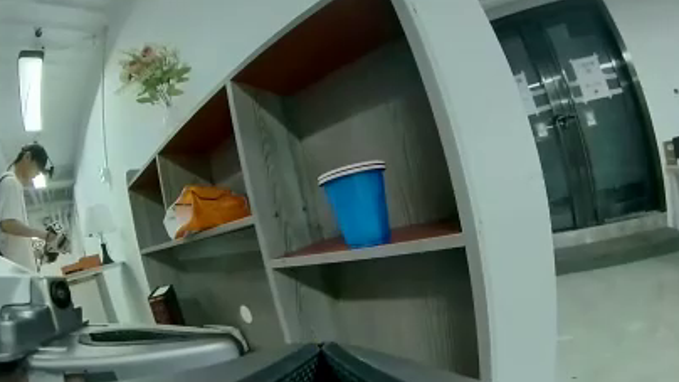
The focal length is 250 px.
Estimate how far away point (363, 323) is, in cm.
41.8
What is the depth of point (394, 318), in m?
0.385
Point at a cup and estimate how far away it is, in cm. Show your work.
Pixel: (358, 204)
Edge pixels: (350, 165), (363, 247)
Span in the image = √((363 - 350)² + (247 - 165)²) = 83 px
Actual span ≈ 8.3 cm
Depth = focal length · actual span / span in the image = 250 · 8.3 / 83 = 25.0 cm
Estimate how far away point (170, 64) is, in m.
0.523
